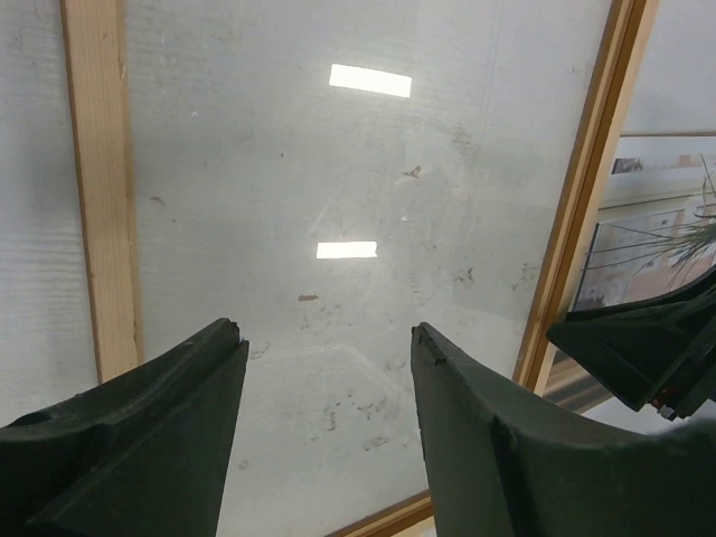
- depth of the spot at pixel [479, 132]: 29.3 cm.
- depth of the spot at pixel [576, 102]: 33.1 cm.
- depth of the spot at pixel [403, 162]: 27.0 cm.
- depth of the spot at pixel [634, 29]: 32.6 cm.
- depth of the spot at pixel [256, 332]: 25.6 cm.
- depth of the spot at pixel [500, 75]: 28.6 cm.
